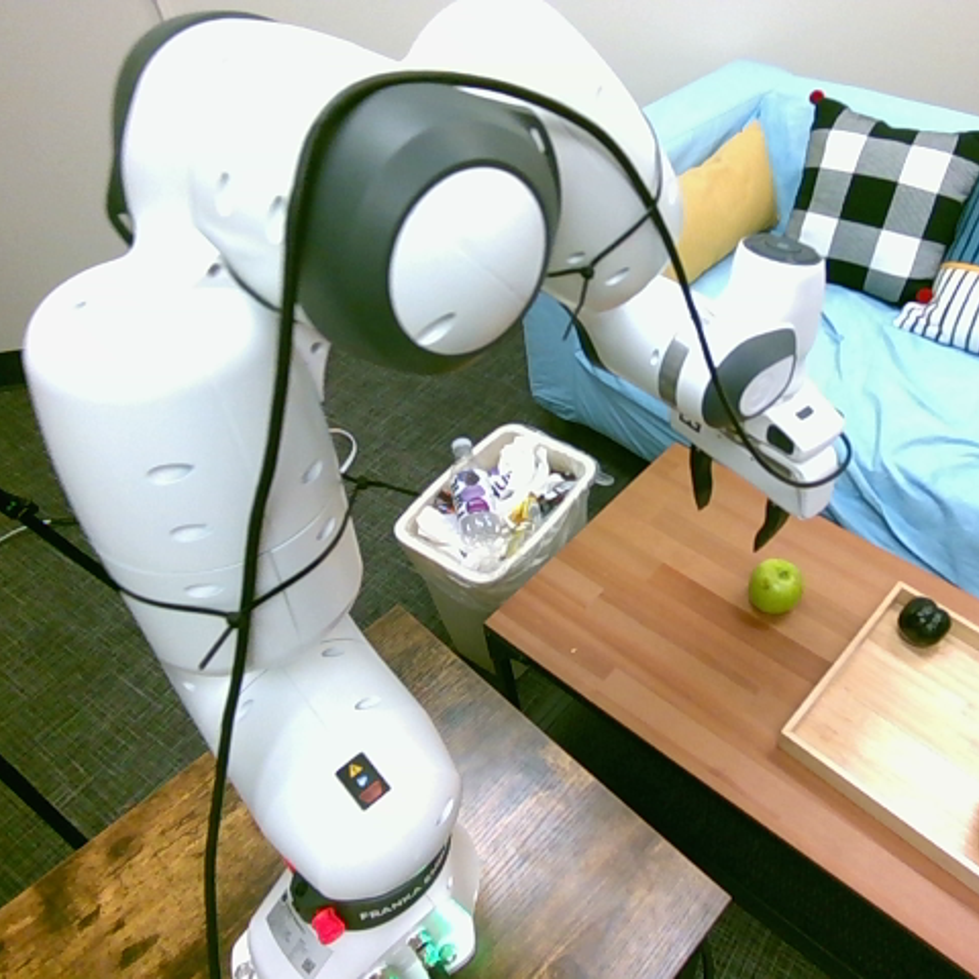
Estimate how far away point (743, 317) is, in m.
0.66
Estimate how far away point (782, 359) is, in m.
0.68
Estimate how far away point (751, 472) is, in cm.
84.0
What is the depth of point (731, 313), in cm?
66.6
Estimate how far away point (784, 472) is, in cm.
80.2
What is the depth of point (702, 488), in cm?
93.6
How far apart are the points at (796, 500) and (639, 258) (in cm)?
40.2
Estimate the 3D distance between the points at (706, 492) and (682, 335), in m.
0.30
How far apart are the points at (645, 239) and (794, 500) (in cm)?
41.2
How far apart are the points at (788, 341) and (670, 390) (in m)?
0.11
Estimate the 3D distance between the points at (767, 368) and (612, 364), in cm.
14.0
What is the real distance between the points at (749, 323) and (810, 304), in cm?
7.2
